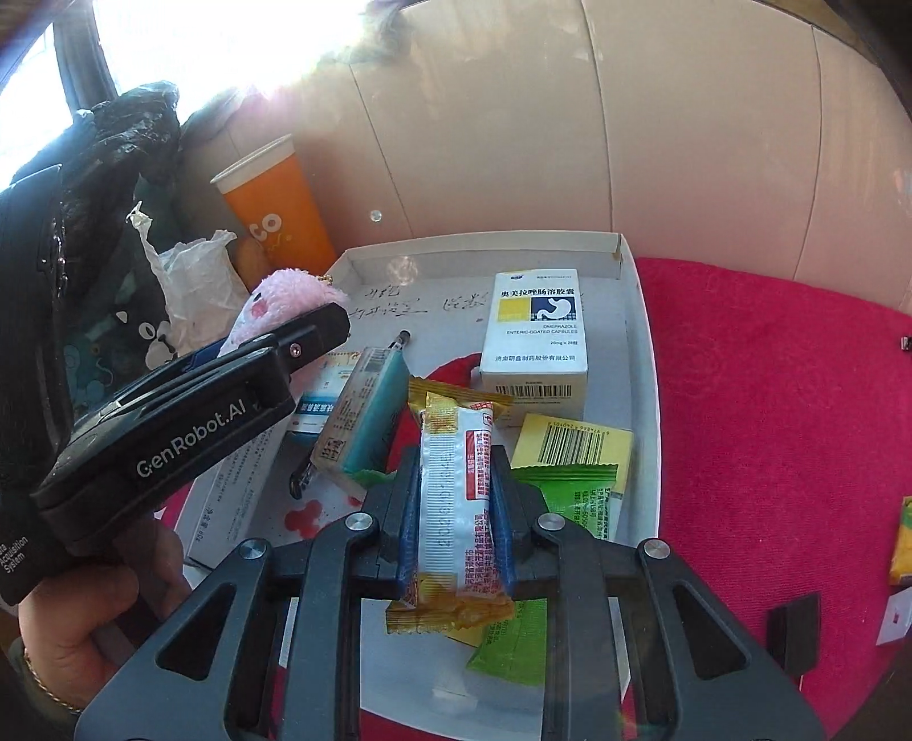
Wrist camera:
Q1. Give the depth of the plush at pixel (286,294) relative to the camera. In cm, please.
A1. about 13.4 centimeters

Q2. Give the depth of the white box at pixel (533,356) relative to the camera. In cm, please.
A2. about 16.2 centimeters

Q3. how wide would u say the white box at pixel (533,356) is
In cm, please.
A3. about 5.0 centimeters

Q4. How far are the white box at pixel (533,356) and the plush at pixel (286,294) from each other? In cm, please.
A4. about 11.4 centimeters

